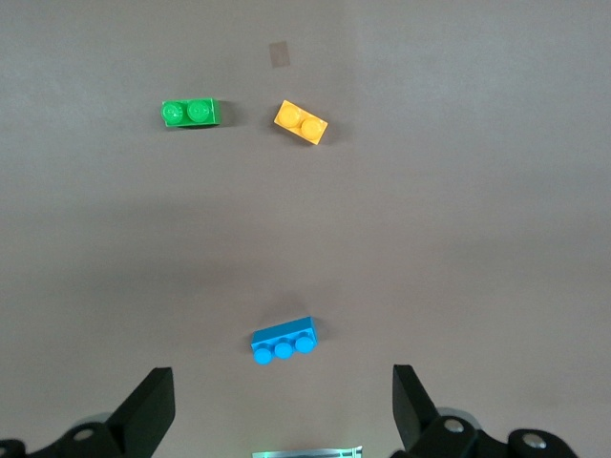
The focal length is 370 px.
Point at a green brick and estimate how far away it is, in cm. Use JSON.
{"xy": [194, 112], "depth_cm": 44.7}
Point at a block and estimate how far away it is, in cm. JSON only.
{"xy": [296, 119], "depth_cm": 45.9}
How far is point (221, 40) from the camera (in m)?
0.474
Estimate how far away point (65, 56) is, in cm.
47.4
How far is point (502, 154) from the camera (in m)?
0.522
